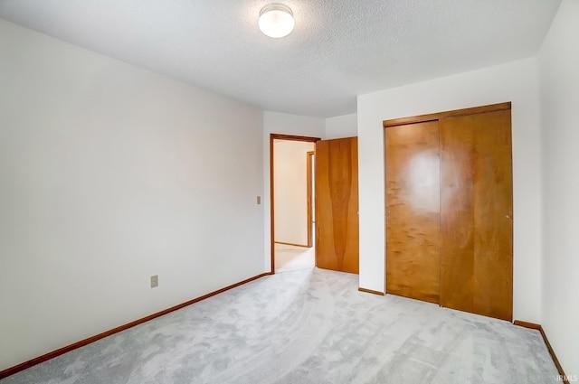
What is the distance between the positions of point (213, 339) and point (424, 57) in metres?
2.98

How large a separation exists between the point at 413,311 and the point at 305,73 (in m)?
2.60

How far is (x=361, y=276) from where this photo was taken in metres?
3.31

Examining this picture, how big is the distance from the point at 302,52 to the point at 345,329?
7.82 feet

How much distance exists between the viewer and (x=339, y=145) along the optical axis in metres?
4.05

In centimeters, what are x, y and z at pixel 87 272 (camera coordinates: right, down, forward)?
(-164, 65, 221)

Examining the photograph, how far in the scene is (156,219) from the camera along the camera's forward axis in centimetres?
270

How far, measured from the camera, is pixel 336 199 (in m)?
4.10

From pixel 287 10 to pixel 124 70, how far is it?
166 centimetres

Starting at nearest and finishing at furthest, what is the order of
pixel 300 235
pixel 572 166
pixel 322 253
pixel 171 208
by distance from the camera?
pixel 572 166
pixel 171 208
pixel 322 253
pixel 300 235

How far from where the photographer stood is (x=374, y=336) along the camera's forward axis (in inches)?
88.3

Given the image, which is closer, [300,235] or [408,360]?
[408,360]

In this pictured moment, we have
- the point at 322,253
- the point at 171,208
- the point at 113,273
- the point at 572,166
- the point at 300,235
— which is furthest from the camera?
the point at 300,235

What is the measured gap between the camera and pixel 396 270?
3.12 metres

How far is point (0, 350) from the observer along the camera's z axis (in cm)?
179

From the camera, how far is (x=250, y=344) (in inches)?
84.4

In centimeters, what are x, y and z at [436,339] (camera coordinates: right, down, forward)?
(119, 120, 220)

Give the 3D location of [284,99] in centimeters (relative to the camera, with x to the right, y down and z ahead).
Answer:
(-6, -118, 348)

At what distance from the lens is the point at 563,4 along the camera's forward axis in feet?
5.36

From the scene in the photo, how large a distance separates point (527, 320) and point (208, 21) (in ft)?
11.6

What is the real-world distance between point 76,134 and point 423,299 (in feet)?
11.9

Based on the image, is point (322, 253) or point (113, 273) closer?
point (113, 273)

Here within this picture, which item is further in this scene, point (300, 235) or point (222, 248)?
point (300, 235)
